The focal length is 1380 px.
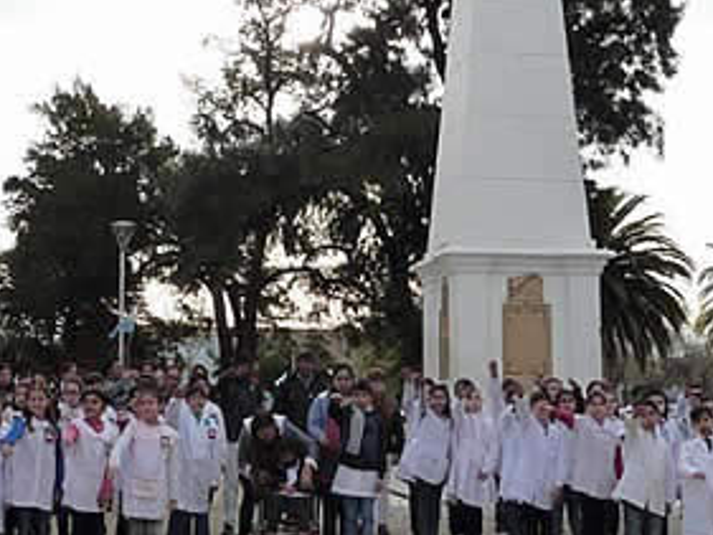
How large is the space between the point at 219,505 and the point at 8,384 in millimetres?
5164

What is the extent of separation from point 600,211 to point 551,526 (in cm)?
2255

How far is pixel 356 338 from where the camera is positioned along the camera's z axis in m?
40.0

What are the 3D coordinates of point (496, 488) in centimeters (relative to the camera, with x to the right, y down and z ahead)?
(136, 216, 1380)

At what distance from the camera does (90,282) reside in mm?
52644

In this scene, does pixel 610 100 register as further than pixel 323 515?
Yes

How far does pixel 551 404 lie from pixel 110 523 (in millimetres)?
5457

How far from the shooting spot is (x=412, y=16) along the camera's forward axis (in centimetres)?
3356

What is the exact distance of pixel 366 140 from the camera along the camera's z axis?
104 feet

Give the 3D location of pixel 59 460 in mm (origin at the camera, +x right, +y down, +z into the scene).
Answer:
(-2443, 1590, 11312)

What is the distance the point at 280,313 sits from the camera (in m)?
42.5

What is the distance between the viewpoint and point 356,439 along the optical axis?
1262 cm

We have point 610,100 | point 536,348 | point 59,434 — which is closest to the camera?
point 59,434

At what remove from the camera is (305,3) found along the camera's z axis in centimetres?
3698

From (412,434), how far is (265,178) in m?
21.5

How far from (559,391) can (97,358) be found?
41228 mm

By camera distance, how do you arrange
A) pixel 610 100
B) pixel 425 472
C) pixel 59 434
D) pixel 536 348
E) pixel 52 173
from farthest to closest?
pixel 52 173 → pixel 610 100 → pixel 536 348 → pixel 425 472 → pixel 59 434

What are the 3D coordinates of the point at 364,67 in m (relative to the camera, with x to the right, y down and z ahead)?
(0.18, -4.88, 33.67)

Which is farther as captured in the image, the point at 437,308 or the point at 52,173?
the point at 52,173

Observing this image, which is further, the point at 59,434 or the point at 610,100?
the point at 610,100

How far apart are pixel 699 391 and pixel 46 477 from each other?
6.85 meters

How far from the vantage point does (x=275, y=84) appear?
38.2 meters

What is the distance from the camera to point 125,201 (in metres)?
53.6
